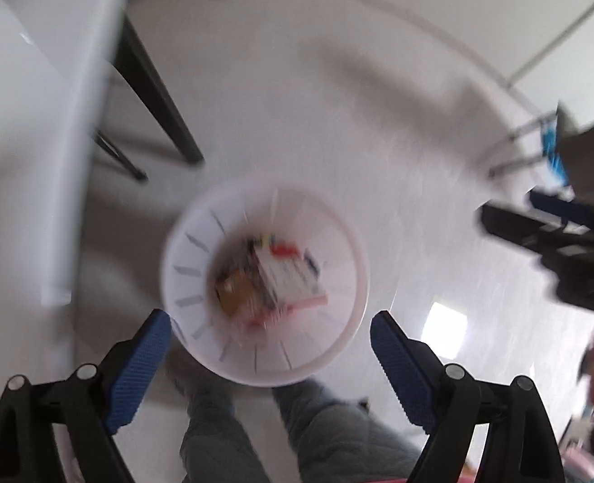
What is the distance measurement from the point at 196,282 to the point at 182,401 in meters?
0.590

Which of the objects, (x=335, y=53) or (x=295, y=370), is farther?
(x=335, y=53)

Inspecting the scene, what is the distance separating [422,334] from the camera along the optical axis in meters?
0.912

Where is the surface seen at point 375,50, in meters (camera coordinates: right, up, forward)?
(0.400, 0.913, 1.080)

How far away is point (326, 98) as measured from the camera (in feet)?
3.219

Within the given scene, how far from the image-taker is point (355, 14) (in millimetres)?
1109

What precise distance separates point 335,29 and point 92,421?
1.497m

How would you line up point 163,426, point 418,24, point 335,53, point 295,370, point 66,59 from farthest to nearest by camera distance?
1. point 418,24
2. point 335,53
3. point 163,426
4. point 295,370
5. point 66,59

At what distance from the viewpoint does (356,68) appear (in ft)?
3.402

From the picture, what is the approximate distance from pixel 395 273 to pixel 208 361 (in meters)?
0.765

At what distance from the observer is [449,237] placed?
98.9 centimetres

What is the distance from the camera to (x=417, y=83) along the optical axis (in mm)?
1092

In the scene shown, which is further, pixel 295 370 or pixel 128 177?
pixel 128 177

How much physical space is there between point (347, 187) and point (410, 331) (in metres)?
0.556

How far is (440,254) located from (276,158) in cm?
70.2

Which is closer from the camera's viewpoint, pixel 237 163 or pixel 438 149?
pixel 237 163

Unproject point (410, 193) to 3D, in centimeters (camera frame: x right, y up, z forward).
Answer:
(43.0, 18.0, 98.2)

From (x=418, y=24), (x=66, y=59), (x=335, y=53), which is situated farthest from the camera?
(x=418, y=24)

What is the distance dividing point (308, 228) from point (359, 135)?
70.9 cm

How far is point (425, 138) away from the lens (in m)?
1.042

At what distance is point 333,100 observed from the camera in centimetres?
98.5

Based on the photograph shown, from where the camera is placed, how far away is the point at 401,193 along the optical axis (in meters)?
0.973

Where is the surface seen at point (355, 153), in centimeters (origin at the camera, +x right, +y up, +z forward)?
(21.6, 31.5, 96.3)
